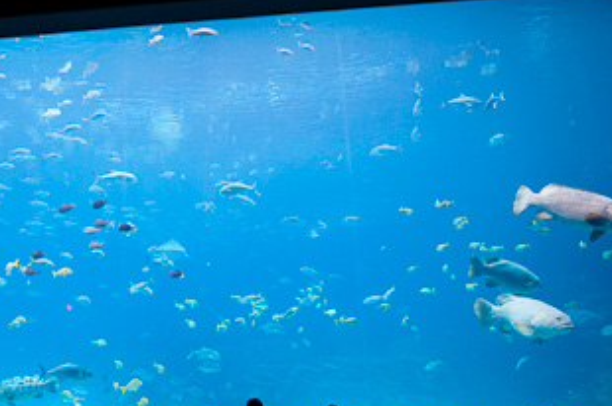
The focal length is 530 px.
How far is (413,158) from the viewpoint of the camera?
6367cm

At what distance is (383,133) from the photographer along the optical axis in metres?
55.0

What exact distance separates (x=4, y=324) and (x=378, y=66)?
61.3m

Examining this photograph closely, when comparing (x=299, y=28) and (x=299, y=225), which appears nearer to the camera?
(x=299, y=28)

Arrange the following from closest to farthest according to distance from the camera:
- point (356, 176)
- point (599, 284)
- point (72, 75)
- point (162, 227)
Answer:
point (72, 75)
point (599, 284)
point (162, 227)
point (356, 176)

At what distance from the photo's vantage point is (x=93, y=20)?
16.0ft

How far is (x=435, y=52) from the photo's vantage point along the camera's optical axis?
41248 millimetres

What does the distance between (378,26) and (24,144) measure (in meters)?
36.3

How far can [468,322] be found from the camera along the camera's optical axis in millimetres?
55787

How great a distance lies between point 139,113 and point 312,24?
15532mm

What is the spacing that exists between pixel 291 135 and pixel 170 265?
18492 millimetres

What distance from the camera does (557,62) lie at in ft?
143

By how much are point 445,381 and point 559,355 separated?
8.16 meters

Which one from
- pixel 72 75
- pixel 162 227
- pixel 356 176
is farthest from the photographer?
pixel 356 176

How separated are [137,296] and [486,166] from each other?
143ft

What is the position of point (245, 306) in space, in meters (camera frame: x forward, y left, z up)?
(48.82, 5.92, -9.59)

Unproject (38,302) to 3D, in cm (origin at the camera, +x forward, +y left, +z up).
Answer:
(6628, 3662, -1367)

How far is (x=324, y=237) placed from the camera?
199 ft

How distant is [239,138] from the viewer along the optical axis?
164 ft

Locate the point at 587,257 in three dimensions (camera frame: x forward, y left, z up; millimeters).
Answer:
(52357, -23877, -4692)

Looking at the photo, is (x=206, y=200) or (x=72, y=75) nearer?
(x=72, y=75)

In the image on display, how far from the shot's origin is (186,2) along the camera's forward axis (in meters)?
4.75

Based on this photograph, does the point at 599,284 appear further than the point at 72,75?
Yes
